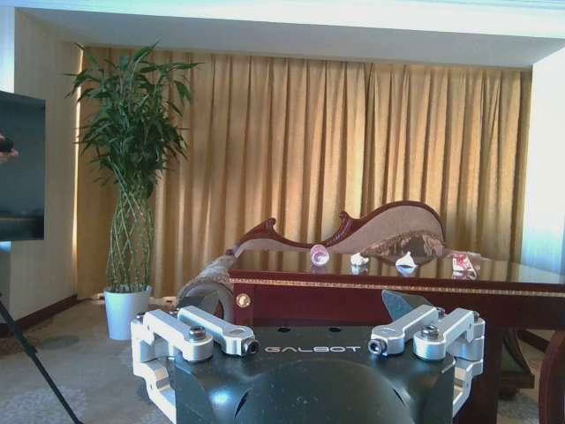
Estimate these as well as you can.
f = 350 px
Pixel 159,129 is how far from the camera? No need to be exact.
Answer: 2.34 meters
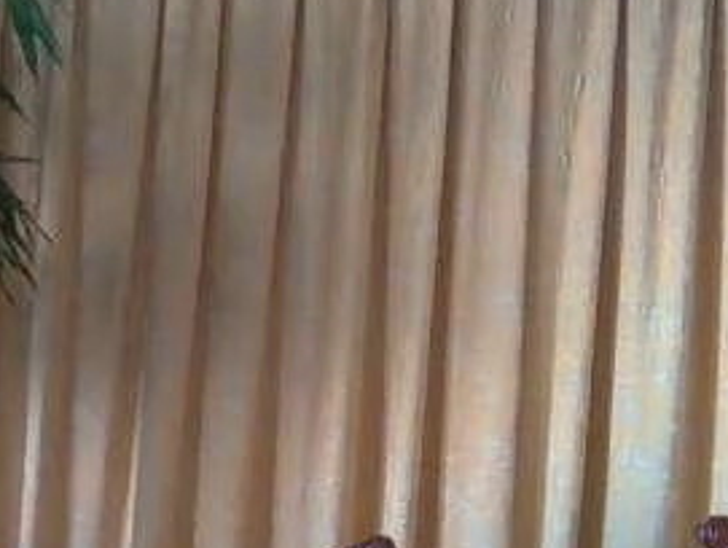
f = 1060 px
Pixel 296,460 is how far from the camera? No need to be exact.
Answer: 2.42 meters
